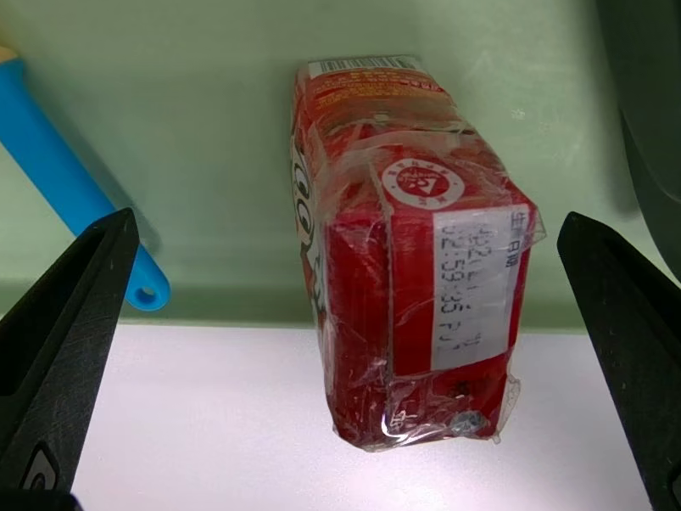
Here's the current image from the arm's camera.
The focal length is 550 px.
Find the distance between the surface at (434, 283) and the camera. Roughly is fine.
=> 0.09 meters
Find the distance between the red shiny snack packet at (422, 259) and the camera. Roughly is fine.
=> 0.09 meters
Find the distance between the surface at (127, 40) and the camera. Roughly is fine.
=> 0.14 meters
Find the distance between the surface at (516, 38) and the camera. Roughly is fine.
=> 0.15 meters
Find the distance between the surface at (538, 135) and the camera. Roughly is fine.
=> 0.17 meters
